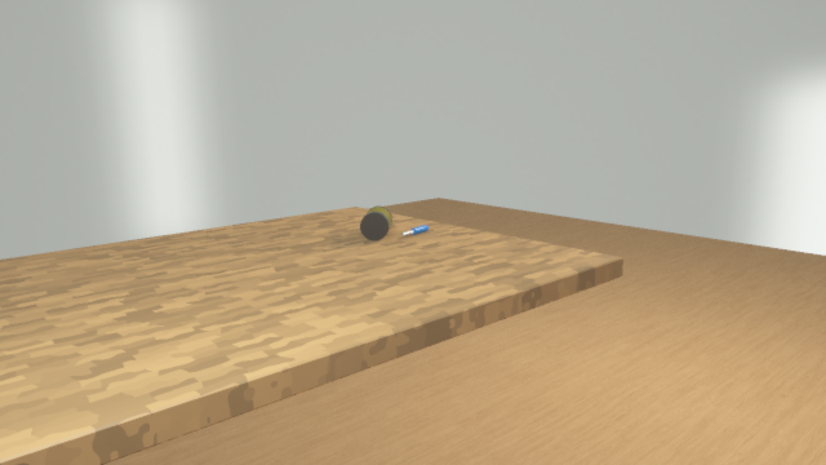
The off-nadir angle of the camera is 78°.
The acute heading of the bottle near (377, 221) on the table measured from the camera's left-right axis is 87°.
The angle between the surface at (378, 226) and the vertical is 0°.
